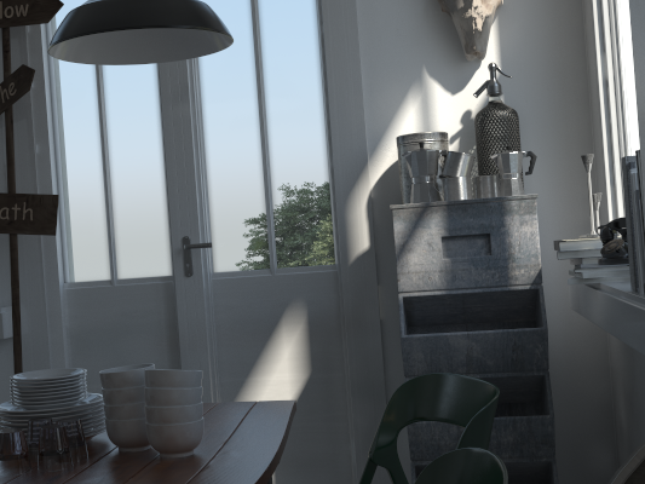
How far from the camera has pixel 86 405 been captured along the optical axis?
9.05 feet

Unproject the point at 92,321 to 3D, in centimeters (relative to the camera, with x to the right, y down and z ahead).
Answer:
(-102, 35, 471)

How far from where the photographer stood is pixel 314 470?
4.60 metres

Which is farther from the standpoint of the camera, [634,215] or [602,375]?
[602,375]

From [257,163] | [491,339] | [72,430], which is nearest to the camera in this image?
[491,339]

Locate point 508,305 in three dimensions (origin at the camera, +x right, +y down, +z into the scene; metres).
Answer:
(0.67, 0.23, 3.92)

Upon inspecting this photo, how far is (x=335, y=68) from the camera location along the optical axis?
4.52 m

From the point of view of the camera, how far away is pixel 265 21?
4626 mm

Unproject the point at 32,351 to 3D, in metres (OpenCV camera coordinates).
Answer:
(-1.29, 0.49, 4.68)

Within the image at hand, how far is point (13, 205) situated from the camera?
450cm

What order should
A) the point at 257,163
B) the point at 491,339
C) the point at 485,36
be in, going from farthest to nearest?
1. the point at 257,163
2. the point at 485,36
3. the point at 491,339

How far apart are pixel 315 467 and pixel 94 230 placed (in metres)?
1.42

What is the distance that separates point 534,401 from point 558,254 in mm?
654

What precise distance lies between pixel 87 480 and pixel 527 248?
1978mm

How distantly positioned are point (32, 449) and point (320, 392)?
14.8 metres

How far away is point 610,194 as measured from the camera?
4056 millimetres

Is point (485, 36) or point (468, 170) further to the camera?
point (485, 36)

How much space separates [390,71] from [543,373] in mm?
1444

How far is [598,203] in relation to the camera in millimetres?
4019

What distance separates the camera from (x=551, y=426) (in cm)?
375

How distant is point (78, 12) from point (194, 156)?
1174mm

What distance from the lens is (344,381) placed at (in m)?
4.58

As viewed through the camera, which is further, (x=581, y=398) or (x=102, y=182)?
(x=102, y=182)
